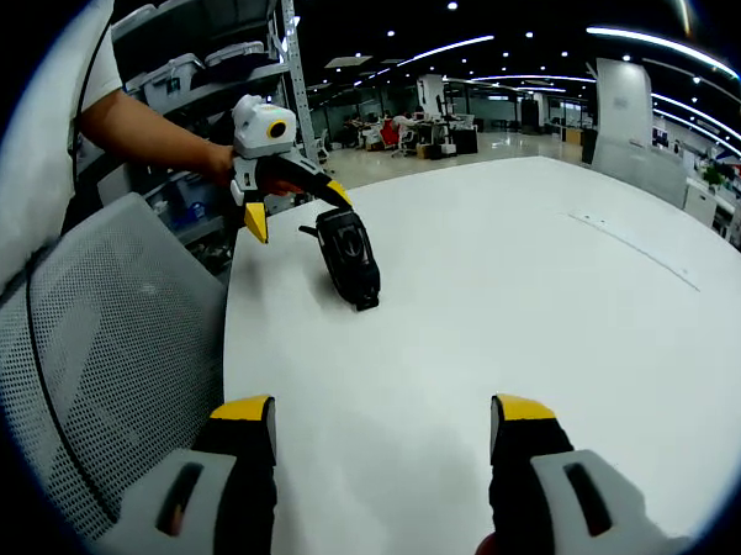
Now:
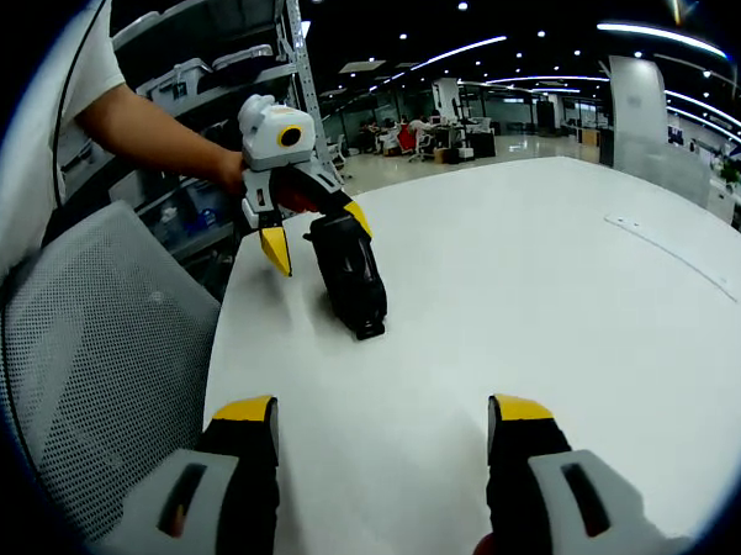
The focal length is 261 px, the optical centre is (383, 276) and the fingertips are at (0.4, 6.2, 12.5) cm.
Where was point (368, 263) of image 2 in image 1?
[365, 249]
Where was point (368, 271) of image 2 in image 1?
[365, 256]
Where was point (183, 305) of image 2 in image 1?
[192, 291]
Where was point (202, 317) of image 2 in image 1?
[211, 301]
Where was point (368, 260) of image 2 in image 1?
[366, 247]
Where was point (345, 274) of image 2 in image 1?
[348, 258]
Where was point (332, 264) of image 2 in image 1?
[335, 250]
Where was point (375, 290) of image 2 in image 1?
[370, 271]
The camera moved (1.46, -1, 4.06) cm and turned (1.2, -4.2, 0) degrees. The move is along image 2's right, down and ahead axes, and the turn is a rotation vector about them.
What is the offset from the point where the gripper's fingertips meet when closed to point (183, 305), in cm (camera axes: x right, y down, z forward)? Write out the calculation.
Match in image 1: (192, 291)
Lens distortion: too large to triangulate
Depth by eye ≈ 23.4 cm
Right of the camera ≈ -23.1 cm
Down from the camera ≈ 3.3 cm
From the fingertips = (right, down, depth) − fingertips = (-23.1, 3.3, 23.4) − (0.4, 6.2, 12.5) = (-23.5, -2.9, 10.9) cm
Would closing now pinch that exact spot? no
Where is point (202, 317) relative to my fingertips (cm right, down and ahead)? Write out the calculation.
Match in image 1: (211, 301)
Lens distortion: too large to triangulate
Depth by eye ≈ 25.8 cm
Right of the camera ≈ -21.9 cm
Down from the camera ≈ 5.0 cm
From the fingertips = (right, down, depth) − fingertips = (-21.9, 5.0, 25.8) − (0.4, 6.2, 12.5) = (-22.3, -1.2, 13.3) cm
Would closing now pinch that exact spot? no
